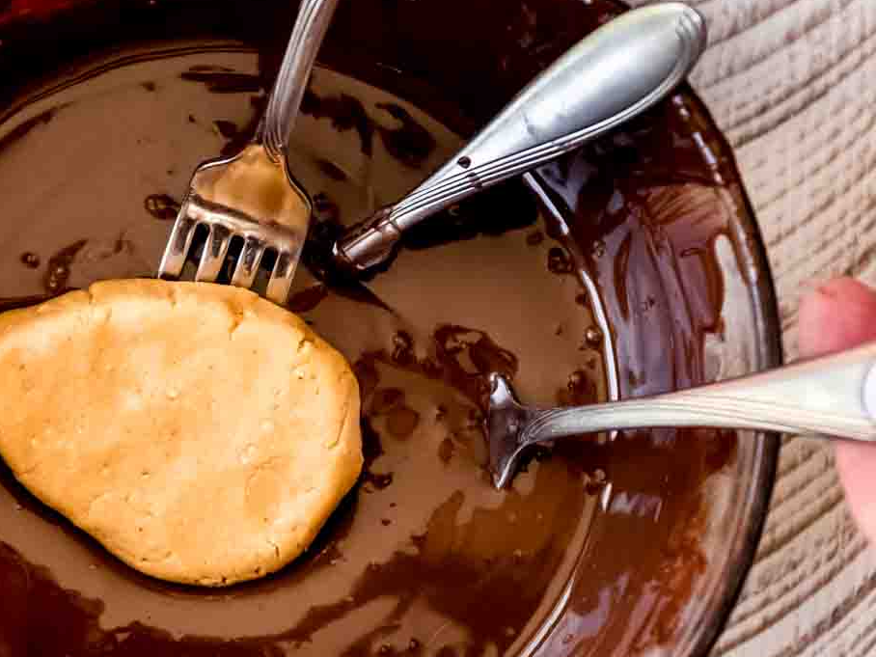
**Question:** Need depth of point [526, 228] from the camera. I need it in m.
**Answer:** It's about 0.457 m away.

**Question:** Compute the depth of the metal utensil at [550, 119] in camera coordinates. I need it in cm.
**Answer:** It's 43.0 cm away.

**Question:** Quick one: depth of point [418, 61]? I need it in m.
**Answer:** Approximately 0.454 m.

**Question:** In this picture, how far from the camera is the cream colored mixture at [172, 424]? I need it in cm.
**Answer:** It's roughly 45.2 cm from the lens.

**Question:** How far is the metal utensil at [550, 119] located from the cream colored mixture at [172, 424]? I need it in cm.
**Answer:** Around 9.1 cm.

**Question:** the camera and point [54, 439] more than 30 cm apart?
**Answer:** yes

